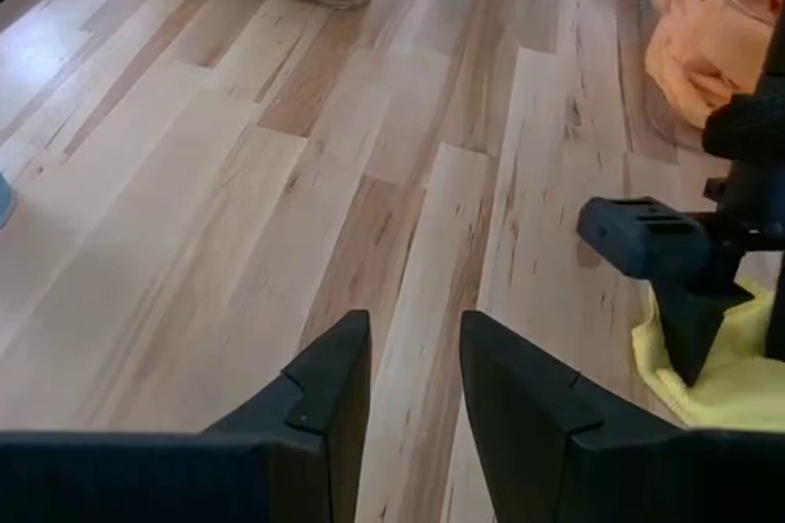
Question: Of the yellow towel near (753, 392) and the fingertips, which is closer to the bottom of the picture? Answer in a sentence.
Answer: The yellow towel near (753, 392) is nearer the bottom of the picture than the fingertips.

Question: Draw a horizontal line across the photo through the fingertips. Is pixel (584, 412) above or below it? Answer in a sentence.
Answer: In the photo, pixel (584, 412) is below the fingertips.

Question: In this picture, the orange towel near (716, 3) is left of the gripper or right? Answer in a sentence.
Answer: Compared with the jaws, the orange towel near (716, 3) is off to the right.

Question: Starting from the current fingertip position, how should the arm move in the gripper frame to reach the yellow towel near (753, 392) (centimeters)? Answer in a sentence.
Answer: Relative to the gripper's fingertips, the yellow towel near (753, 392) is positioned 17.4 centimeters to the right, 9.2 centimeters down and 10.7 centimeters forward.

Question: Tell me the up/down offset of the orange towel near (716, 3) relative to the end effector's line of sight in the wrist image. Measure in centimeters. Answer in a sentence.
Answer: According to the wrist camera, the orange towel near (716, 3) sits relative to the claw's center line at 9.7 centimeters up.

